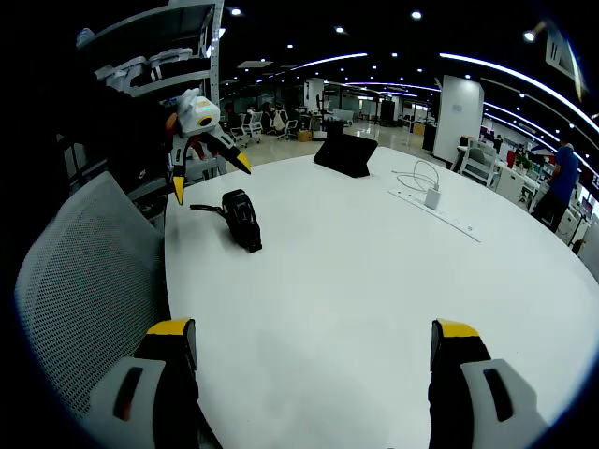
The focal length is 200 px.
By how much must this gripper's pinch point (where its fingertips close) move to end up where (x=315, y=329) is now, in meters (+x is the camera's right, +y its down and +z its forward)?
(0.006, 0.060, 0.094)

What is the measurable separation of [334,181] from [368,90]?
6.656 m

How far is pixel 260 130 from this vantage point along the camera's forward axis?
433.6cm

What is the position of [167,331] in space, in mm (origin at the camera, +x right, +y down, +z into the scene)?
(-74, 54, 75)

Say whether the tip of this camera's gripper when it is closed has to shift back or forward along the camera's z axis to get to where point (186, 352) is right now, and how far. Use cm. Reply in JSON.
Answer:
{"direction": "back", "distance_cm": 5.8}

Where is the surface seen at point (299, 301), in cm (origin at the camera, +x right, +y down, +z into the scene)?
(-1.1, 9.6, 25.3)

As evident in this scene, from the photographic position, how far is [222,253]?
12.91 inches

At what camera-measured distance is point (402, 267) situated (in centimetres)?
30.0

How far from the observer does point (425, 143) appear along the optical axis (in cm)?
478.9

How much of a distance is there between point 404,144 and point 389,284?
18.545ft

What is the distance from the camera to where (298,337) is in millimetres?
211

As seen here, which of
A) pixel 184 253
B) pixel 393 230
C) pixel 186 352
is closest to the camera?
pixel 186 352

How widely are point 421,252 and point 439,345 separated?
29.2cm

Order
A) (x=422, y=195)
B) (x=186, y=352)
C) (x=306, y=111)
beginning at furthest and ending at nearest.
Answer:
1. (x=306, y=111)
2. (x=422, y=195)
3. (x=186, y=352)

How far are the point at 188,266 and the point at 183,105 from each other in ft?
0.916

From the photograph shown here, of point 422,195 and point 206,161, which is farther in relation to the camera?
point 206,161

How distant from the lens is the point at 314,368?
0.179 meters

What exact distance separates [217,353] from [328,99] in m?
6.610

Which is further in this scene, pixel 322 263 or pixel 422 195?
pixel 422 195

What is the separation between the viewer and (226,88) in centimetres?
471.3

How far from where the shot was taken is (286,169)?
2.242ft

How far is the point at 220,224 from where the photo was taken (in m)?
0.400

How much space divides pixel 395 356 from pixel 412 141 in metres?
6.342

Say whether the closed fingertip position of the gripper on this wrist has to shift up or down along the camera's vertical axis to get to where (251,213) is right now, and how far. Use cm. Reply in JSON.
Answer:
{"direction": "up", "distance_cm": 8.8}

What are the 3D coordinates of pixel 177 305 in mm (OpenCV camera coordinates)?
(-192, 112, 232)

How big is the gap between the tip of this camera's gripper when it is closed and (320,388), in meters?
0.109
